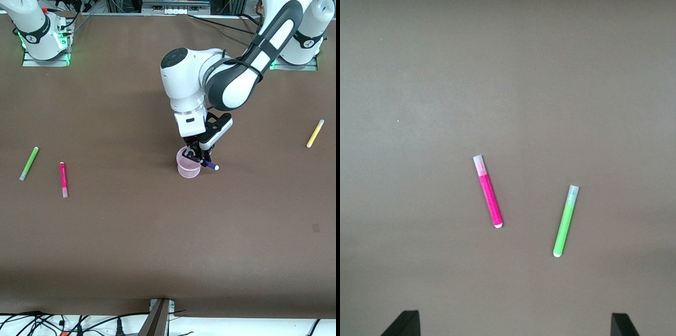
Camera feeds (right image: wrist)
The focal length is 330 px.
Input: would 80 centimeters of forward travel leave the gripper short of the green pen at 564,222
Output: No.
Input: Distance between end-effector fingertips and the pink pen at 488,191? Reply in plain English.
Output: I'd put it at 42.3 centimeters.
Input: right shift needed to reach the green pen at 564,222?
Output: Yes.
